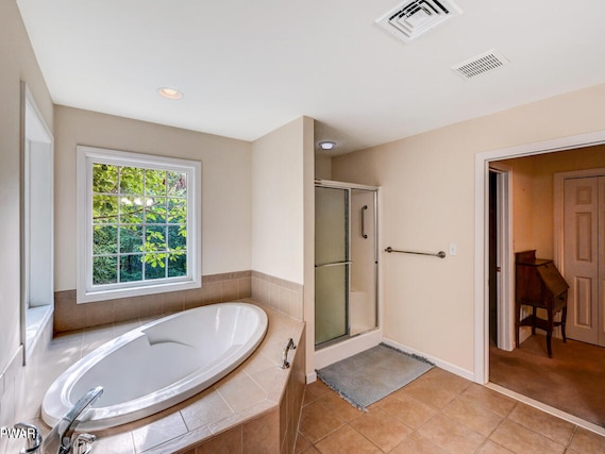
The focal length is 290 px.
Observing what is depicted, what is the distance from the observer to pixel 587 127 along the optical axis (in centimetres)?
189

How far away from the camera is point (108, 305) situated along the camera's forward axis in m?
2.36

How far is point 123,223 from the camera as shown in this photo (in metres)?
2.52

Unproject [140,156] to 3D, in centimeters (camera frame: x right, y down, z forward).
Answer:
(-142, -61, 249)

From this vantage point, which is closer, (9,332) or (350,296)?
(9,332)

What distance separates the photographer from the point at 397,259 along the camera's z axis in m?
3.06

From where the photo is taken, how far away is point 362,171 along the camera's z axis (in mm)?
3410

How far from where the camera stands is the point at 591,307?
122 inches

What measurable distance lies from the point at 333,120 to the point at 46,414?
8.33 ft

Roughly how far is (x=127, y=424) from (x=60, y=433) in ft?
0.91

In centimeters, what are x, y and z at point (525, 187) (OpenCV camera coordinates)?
(249, -44, 326)

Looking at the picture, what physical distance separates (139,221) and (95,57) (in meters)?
1.41

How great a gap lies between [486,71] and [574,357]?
2898mm

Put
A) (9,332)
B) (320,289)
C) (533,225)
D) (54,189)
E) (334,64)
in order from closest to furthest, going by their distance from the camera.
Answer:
(9,332) → (334,64) → (54,189) → (320,289) → (533,225)

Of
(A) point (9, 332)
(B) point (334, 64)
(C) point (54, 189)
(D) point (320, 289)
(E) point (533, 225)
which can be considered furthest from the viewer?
(E) point (533, 225)

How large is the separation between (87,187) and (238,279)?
1576mm

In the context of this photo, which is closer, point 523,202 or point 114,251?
point 114,251

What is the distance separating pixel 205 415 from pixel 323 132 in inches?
94.2

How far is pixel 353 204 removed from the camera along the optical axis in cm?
329

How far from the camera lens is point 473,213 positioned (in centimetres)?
245

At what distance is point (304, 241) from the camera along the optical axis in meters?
2.39

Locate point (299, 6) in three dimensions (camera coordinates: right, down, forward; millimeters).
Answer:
(-15, -921, 1201)

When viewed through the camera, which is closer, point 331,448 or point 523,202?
point 331,448
